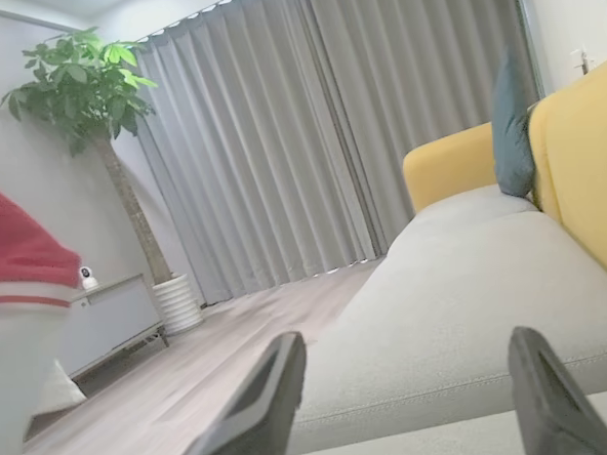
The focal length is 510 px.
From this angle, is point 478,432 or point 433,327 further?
point 433,327

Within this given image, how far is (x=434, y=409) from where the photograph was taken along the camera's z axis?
58.0cm

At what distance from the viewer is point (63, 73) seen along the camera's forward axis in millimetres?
3450

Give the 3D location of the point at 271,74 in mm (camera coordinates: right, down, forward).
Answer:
(-213, -1101, 4004)

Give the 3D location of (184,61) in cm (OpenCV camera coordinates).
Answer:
(-86.1, -121.3, 422.4)

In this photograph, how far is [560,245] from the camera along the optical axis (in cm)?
98.3

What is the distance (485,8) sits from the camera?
11.337 feet

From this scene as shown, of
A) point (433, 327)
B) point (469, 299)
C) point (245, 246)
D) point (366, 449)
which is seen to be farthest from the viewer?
point (245, 246)

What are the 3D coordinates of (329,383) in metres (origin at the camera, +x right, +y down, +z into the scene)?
(0.034, 0.218, 0.693)

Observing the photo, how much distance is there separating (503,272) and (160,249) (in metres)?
3.30

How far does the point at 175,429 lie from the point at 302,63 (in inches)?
113.14

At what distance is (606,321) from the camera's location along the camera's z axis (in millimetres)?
574

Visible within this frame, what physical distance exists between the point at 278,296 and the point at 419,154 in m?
1.45

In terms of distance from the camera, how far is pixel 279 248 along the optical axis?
4183 millimetres

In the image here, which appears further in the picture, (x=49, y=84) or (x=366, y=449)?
(x=49, y=84)

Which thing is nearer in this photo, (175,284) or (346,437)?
(346,437)

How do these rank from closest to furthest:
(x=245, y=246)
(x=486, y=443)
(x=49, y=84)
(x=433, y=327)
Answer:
(x=486, y=443)
(x=433, y=327)
(x=49, y=84)
(x=245, y=246)

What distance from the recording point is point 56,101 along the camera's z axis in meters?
3.53

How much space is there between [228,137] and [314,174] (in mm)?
729

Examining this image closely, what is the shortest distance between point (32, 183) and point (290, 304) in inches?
65.53

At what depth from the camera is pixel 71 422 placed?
92.44 inches

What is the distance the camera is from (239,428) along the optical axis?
0.269ft

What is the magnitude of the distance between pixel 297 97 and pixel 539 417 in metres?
4.00
